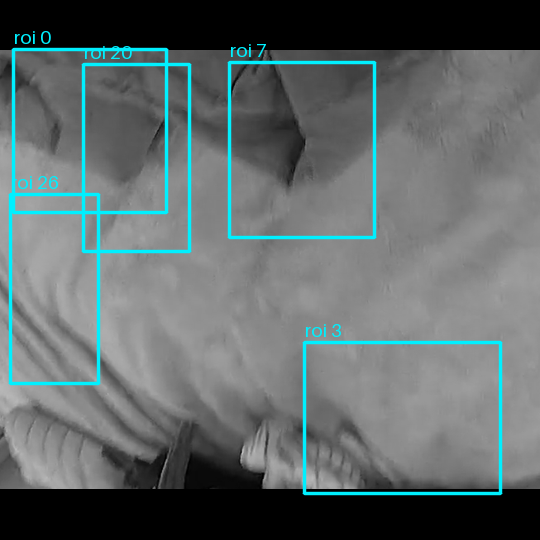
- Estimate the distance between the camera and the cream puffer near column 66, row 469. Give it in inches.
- around 32.9 inches
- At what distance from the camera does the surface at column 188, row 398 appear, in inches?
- around 23.3 inches
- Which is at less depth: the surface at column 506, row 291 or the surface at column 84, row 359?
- the surface at column 506, row 291
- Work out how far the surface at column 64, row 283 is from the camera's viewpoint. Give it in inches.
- around 21.4 inches
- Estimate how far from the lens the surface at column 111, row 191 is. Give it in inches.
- around 16.1 inches
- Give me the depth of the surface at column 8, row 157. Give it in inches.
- around 17.6 inches
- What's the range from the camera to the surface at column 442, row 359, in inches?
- around 15.3 inches
